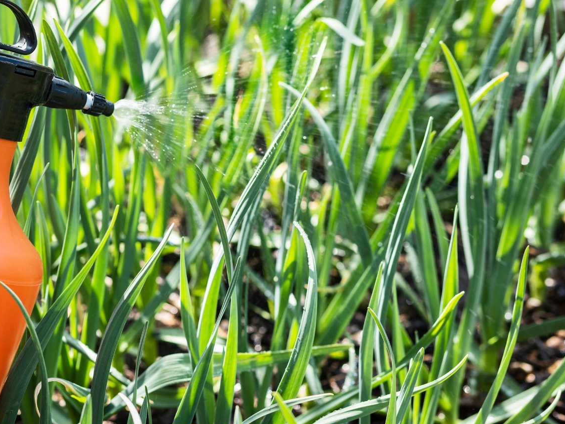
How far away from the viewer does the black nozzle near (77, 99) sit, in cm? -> around 58.3cm
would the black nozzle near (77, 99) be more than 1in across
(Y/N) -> N
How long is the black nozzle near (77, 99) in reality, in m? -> around 0.043m
